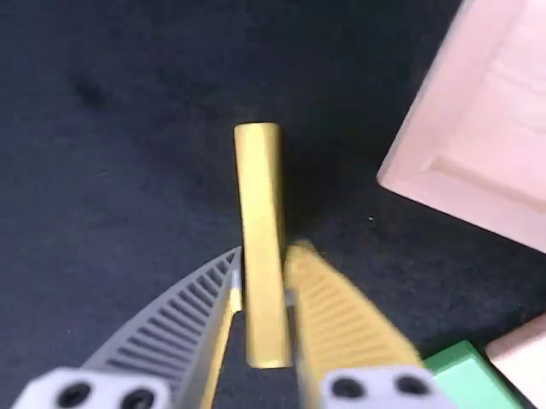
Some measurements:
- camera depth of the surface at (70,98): 4.6 inches
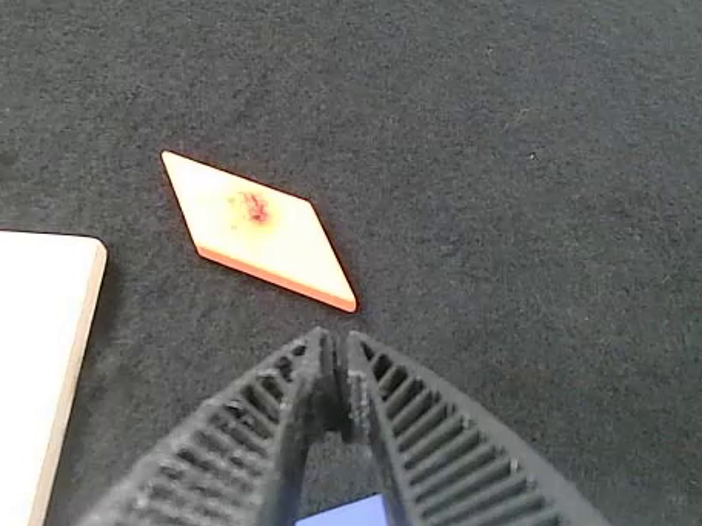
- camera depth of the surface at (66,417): 7.2 inches
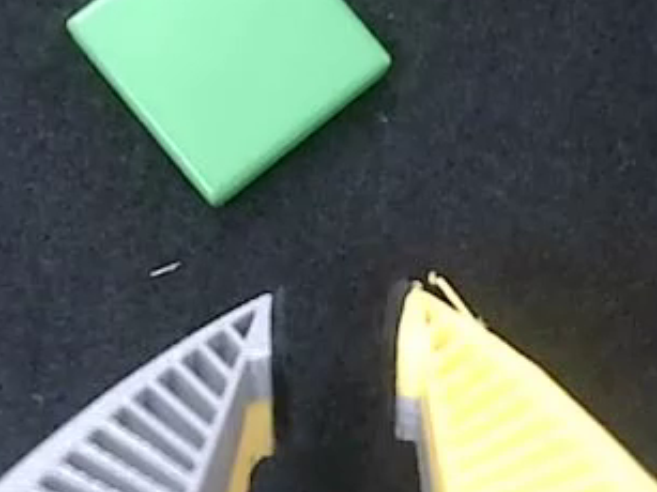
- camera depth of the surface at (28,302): 5.8 inches
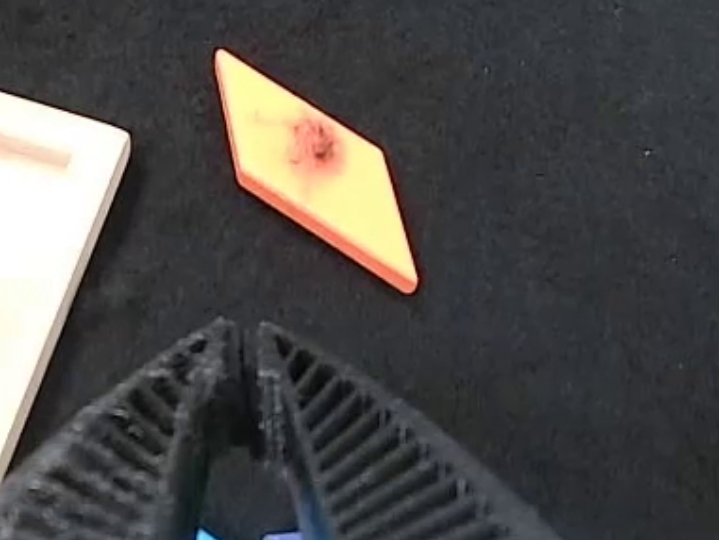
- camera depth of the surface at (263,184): 7.8 inches
